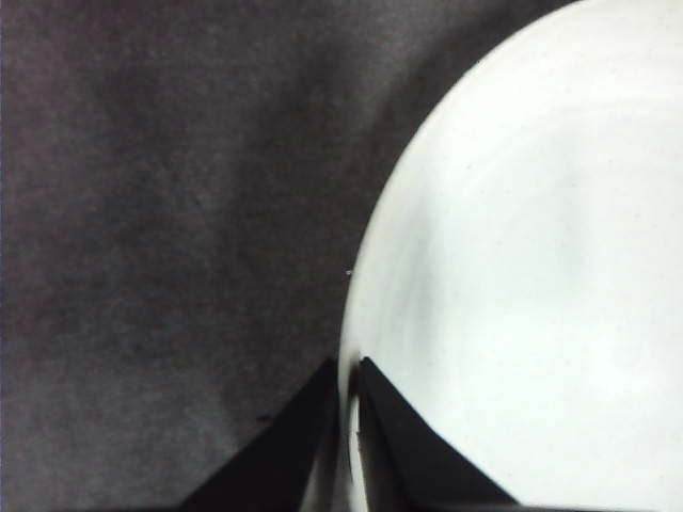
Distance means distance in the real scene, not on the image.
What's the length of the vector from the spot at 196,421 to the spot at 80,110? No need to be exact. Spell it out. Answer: nine centimetres
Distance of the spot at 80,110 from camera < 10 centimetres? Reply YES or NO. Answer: NO
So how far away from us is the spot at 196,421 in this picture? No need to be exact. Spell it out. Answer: thirteen centimetres
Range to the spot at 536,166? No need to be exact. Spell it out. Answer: fourteen centimetres
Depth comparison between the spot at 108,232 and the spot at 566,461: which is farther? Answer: the spot at 566,461
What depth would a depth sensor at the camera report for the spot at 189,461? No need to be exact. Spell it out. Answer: thirteen centimetres
